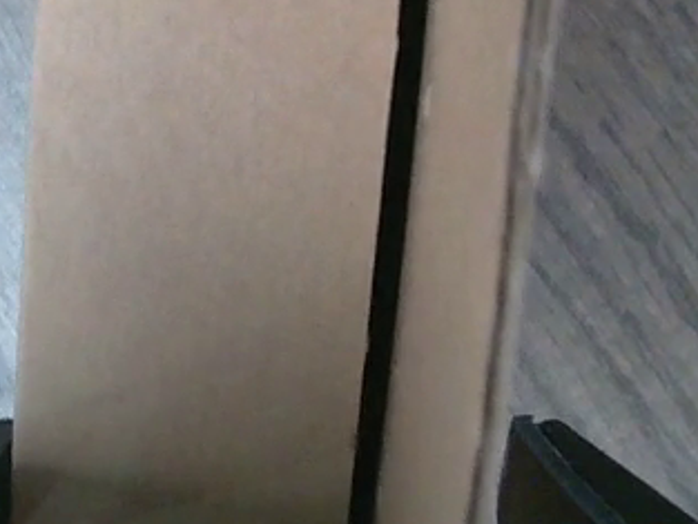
The actual distance between the surface at column 210, row 398 and the surface at column 629, row 342 is close to 15 centimeters.
Along the camera's viewing axis, the surface at column 629, row 342 is 21 centimeters out.
Measured from the camera, the surface at column 74, row 68 is 7 centimeters away.
The real-world distance between the surface at column 315, row 444 and the surface at column 233, row 380 is approximately 1 centimeter.
The z-distance from the camera to the surface at column 61, row 424 is 8 centimeters.
